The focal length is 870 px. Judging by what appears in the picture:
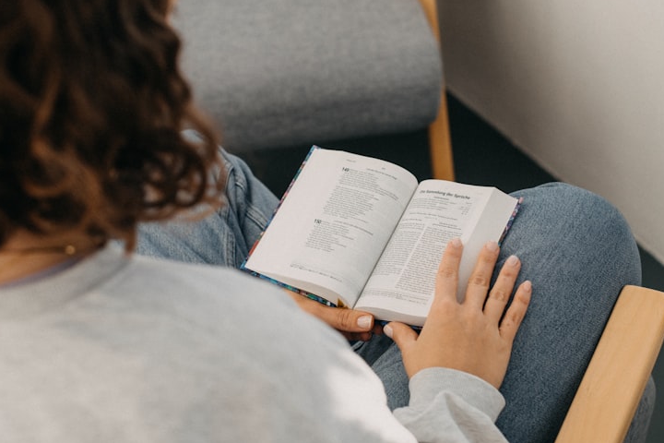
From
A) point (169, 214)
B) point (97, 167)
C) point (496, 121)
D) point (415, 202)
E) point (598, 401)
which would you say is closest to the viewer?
point (97, 167)

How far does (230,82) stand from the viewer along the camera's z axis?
60.6 inches

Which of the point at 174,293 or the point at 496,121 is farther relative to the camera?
the point at 496,121

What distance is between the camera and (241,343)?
18.9 inches

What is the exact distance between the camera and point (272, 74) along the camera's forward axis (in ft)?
5.06

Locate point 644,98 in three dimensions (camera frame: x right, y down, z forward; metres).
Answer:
(0.52, -0.21, 1.45)

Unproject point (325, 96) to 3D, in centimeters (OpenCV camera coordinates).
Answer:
(-1, -22, 156)

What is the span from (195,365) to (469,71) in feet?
5.39

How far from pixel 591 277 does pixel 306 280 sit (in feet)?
1.03

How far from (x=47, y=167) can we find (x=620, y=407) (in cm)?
58

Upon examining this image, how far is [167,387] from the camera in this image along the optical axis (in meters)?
0.47

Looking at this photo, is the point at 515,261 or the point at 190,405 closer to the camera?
the point at 190,405

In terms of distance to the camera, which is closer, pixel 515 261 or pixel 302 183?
pixel 515 261

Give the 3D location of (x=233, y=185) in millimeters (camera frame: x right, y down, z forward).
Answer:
(-125, -45, 1110)

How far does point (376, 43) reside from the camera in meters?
1.57

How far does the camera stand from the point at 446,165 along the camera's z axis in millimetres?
1730

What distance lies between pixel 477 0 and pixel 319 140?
0.52 m

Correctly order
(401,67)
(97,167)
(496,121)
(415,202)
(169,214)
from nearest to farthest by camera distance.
1. (97,167)
2. (169,214)
3. (415,202)
4. (401,67)
5. (496,121)

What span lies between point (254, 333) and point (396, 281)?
51cm

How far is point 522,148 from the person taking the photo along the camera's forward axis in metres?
1.91

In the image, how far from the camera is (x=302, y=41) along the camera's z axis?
157 centimetres

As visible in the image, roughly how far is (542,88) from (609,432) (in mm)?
1074

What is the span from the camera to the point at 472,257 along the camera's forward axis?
0.96 m
